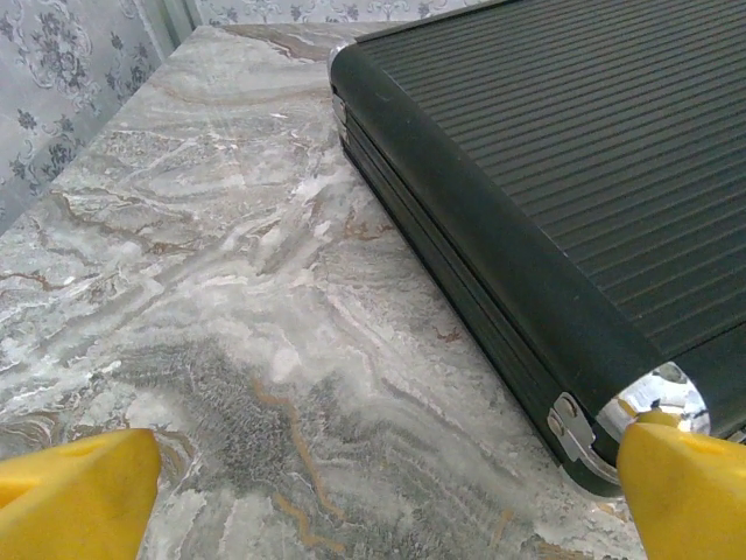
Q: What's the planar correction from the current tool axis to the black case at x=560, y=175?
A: Go 5.3 cm right and 4.1 cm up.
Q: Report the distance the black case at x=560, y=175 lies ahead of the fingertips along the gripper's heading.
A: Around 7.2 cm forward.
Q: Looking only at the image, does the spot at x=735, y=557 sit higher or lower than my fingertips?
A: In the image, the spot at x=735, y=557 appears lower than the fingertips.
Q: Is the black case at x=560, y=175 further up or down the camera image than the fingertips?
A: In the camera image, the black case at x=560, y=175 appears further up.
